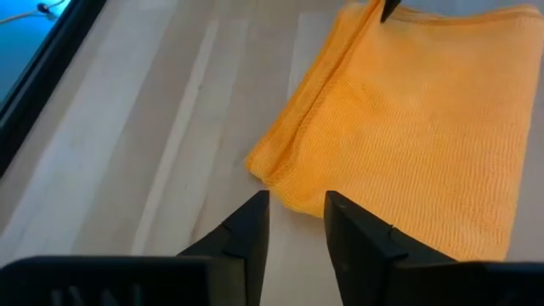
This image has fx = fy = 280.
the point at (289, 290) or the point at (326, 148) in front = the point at (289, 290)
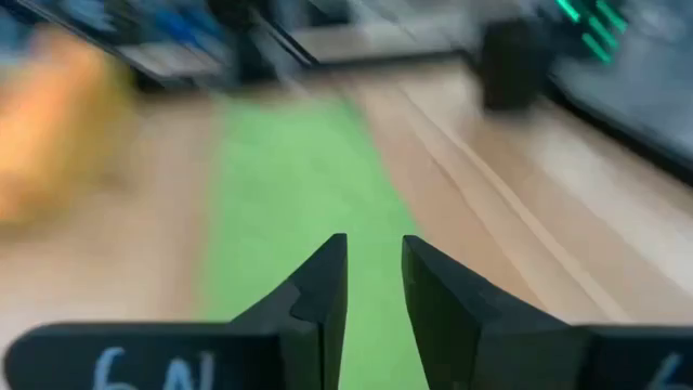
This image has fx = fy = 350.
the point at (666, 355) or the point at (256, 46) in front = the point at (666, 355)
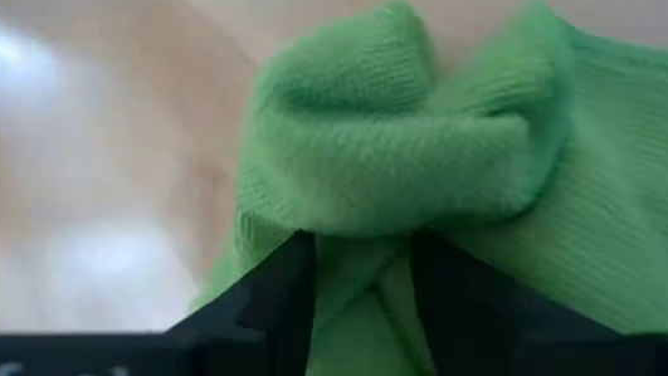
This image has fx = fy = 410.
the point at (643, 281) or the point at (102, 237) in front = the point at (643, 281)
